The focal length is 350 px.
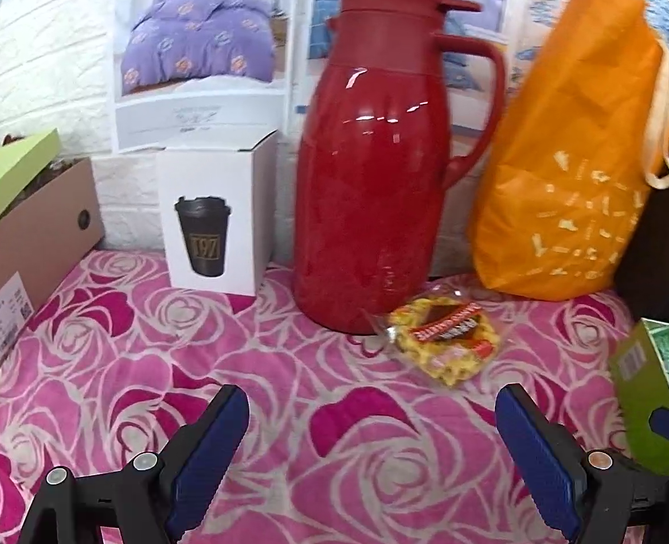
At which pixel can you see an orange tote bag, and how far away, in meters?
[589,163], 0.250 meters

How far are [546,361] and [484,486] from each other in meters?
0.143

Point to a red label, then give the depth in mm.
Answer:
[447, 323], 274 mm

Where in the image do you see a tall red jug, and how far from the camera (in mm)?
[376,175], 243 mm

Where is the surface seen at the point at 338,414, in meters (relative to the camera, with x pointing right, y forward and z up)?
(0.001, 0.235, -0.100)

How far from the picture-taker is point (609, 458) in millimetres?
59

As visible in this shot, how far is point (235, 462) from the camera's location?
199 millimetres

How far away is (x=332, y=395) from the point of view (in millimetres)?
247

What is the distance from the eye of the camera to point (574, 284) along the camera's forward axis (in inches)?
12.83

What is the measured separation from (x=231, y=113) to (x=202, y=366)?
243 millimetres

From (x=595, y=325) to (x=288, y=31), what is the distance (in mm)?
436

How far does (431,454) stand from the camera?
211 millimetres

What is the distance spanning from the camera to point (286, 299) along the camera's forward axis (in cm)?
33.6

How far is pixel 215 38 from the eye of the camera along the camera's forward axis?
27.7 centimetres

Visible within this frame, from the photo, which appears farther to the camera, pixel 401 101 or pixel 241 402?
pixel 401 101

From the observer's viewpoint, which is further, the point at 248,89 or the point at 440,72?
the point at 248,89

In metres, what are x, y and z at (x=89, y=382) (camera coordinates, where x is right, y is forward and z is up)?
(-0.203, 0.229, -0.086)

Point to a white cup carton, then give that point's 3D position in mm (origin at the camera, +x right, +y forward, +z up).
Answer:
[219, 221], at (-100, 294, 44)

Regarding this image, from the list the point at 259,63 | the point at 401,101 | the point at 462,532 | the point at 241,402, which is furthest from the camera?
the point at 259,63

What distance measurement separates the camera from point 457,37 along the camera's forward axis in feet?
0.629

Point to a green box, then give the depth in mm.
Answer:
(637,393), 212 mm

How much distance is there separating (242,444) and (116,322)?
0.174 m
